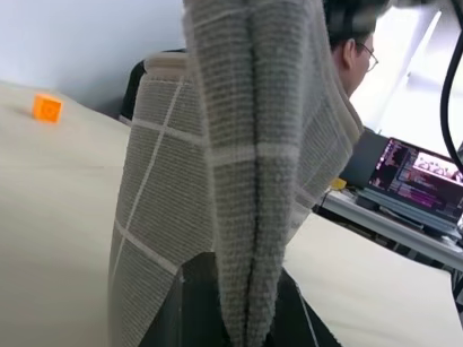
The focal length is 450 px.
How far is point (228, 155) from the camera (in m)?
0.06
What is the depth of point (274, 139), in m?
0.06
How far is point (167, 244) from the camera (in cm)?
13.5
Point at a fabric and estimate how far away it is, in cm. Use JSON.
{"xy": [243, 136], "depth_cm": 6.3}
